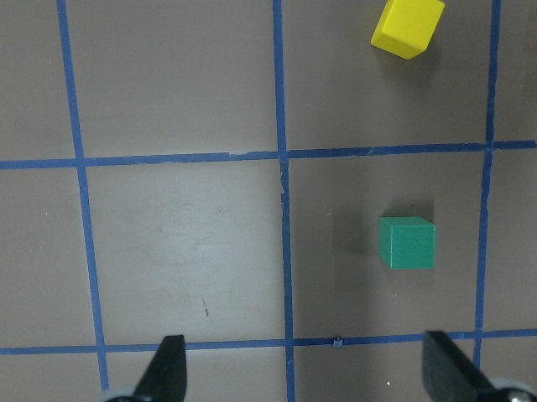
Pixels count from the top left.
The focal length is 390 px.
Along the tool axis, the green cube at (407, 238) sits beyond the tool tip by 26.4 centimeters.
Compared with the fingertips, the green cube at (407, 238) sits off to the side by 13.4 centimeters to the right.
